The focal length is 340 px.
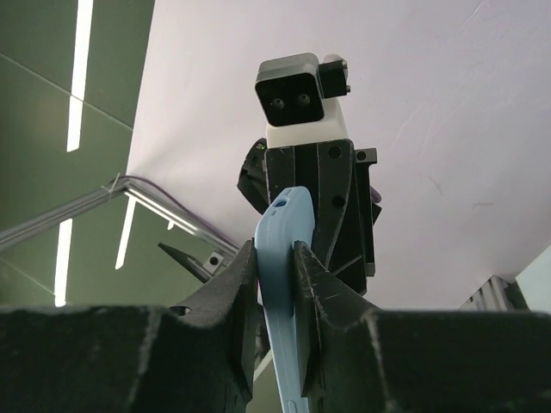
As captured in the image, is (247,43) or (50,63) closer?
(247,43)

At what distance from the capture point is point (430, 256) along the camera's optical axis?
2.450 feet

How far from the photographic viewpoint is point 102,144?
1152 mm

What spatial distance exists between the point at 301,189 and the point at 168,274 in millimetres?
1145

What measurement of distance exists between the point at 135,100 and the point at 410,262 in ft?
2.973

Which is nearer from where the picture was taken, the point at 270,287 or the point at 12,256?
the point at 270,287

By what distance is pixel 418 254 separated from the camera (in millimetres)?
754

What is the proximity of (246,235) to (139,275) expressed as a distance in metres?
0.631

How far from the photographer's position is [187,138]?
2.717ft

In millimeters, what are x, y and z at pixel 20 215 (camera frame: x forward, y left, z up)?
(1499, 1168, -29)

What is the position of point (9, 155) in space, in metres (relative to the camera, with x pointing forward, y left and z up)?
(1.337, 1.083, 0.216)

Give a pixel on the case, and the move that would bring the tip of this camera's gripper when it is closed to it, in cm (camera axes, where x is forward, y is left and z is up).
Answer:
[287,219], offset (-0.5, -0.4, 1.2)

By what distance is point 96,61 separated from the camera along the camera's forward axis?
101.3 centimetres

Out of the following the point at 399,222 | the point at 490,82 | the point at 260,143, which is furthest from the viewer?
the point at 399,222

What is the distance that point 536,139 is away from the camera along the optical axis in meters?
0.585

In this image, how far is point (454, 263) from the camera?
73.4 centimetres

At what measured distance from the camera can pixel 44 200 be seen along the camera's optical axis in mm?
1389

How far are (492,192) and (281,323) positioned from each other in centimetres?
65.9
